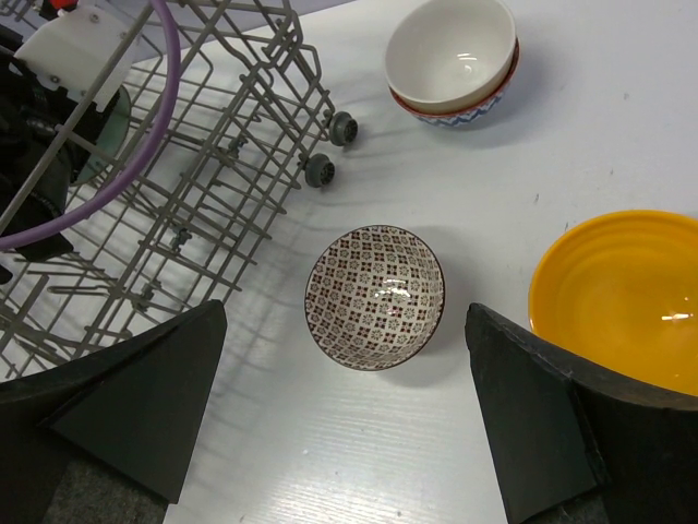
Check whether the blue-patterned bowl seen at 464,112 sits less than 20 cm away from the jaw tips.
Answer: no
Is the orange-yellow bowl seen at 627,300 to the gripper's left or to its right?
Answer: right
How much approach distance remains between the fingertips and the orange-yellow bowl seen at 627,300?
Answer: 8.7 cm
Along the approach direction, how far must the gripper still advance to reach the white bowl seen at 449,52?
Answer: 32.6 cm
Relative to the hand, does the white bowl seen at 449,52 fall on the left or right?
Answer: right
